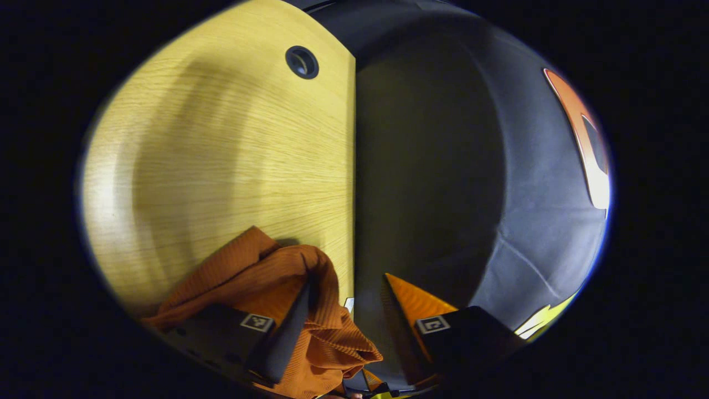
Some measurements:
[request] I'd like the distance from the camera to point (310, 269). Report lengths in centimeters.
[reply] 10.8 centimeters.
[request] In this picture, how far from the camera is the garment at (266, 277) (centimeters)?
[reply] 8.7 centimeters.
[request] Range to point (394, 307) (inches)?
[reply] 3.0 inches.
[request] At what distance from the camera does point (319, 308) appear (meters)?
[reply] 0.100 meters.
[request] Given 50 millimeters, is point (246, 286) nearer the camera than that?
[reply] No.
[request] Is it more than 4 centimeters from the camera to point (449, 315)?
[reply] Yes.
